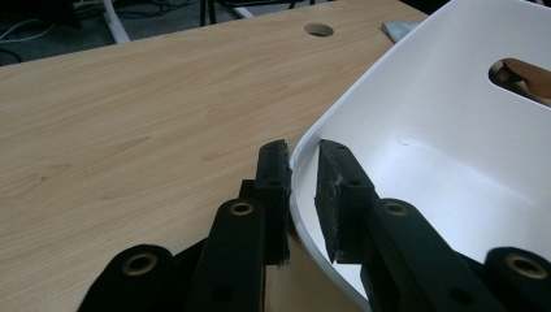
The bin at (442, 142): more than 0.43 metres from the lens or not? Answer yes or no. No.
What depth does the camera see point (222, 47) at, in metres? About 0.408 metres.
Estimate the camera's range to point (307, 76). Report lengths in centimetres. About 37.8 centimetres.
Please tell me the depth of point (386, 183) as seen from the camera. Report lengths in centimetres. About 25.0 centimetres.
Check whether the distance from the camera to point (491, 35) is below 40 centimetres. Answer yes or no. Yes.
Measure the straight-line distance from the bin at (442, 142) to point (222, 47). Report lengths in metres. About 0.310 metres.
